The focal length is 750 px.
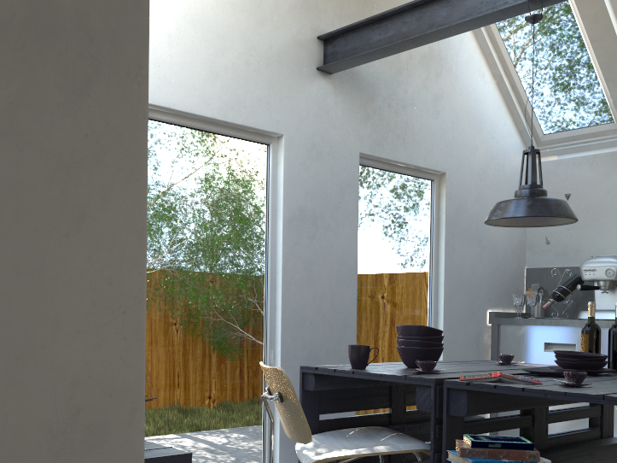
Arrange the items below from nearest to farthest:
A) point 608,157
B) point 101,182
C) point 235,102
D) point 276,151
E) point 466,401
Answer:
point 101,182 < point 466,401 < point 235,102 < point 276,151 < point 608,157

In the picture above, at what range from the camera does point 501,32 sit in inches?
244

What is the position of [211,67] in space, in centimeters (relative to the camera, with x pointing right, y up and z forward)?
(-54, 91, 428)

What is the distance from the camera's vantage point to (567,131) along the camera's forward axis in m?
6.49

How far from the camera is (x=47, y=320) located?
157cm

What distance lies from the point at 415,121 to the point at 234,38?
66.9 inches

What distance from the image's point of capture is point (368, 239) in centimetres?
527

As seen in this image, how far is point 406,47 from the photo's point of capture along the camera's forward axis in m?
4.53

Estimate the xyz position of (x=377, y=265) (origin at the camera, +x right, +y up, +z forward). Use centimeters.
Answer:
(48, -24, 533)

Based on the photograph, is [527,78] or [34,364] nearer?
[34,364]

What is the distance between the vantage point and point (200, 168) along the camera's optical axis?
4286 millimetres

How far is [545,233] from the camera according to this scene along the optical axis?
6.51 metres

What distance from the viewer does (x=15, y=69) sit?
1573 millimetres

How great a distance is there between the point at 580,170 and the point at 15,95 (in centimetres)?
555

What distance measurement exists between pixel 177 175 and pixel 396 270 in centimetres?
196

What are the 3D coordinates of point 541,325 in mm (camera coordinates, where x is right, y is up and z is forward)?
(1753, -726, 5856)

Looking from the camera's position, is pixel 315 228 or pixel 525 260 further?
pixel 525 260

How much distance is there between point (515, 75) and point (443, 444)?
4.12 m

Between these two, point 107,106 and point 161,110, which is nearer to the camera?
point 107,106

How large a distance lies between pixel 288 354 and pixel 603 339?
95.1 inches

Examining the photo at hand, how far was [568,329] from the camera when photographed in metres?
5.71

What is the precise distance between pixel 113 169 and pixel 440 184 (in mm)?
4386

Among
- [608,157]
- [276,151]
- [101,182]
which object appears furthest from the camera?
[608,157]
